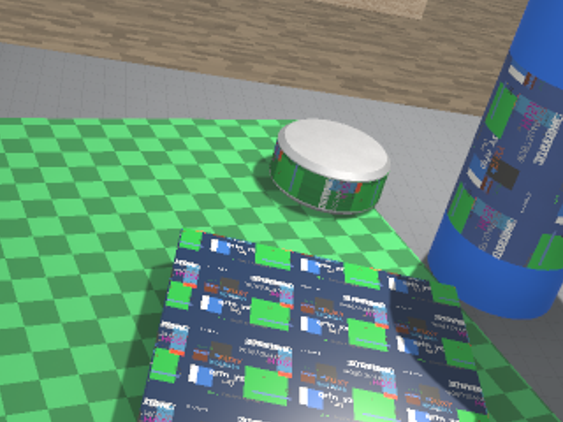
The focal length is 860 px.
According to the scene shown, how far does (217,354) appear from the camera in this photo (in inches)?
16.67

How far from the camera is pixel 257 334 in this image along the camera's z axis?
0.44 meters

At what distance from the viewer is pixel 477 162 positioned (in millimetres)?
535

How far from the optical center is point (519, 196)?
0.52 metres

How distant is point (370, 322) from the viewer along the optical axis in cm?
47.4
